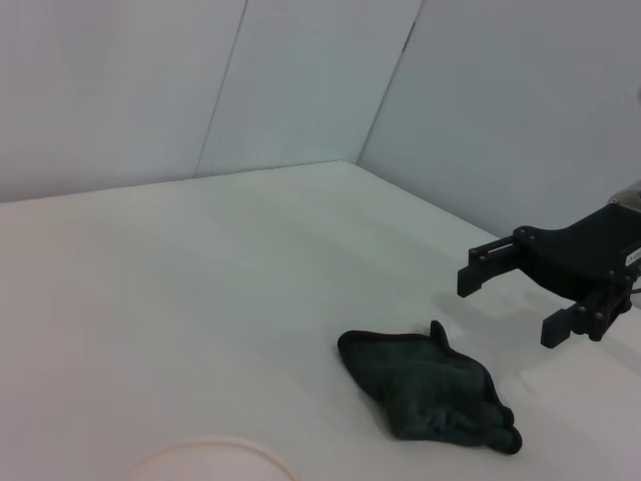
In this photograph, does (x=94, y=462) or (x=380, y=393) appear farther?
(x=380, y=393)

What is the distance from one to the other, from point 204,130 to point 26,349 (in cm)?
33.1

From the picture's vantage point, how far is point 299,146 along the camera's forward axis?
0.789m

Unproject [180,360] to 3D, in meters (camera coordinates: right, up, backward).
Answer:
(-0.080, -0.070, -0.366)

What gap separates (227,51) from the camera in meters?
0.573

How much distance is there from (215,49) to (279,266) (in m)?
0.207

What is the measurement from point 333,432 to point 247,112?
394mm

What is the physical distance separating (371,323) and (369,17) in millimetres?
422

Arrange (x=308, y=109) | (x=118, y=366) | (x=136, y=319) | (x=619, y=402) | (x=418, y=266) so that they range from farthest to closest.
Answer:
1. (x=308, y=109)
2. (x=418, y=266)
3. (x=619, y=402)
4. (x=136, y=319)
5. (x=118, y=366)

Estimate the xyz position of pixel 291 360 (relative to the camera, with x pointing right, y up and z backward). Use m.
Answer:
(-0.015, -0.079, -0.409)

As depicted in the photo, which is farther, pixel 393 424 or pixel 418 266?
pixel 418 266

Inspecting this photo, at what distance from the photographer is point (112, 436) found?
29.7 cm

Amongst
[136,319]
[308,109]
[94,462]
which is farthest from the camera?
[308,109]

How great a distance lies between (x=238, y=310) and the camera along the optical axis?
0.439m

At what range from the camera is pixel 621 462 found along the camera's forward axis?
1.472ft

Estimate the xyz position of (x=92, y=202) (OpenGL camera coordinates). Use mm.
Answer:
(-181, 33, -503)

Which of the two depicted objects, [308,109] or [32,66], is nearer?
[32,66]

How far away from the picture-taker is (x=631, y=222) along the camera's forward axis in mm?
432

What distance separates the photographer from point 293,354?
415 millimetres

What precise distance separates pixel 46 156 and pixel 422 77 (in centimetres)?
57.0

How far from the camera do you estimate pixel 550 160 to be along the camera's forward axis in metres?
0.820

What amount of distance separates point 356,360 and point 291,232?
0.679ft

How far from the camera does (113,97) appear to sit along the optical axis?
0.493m
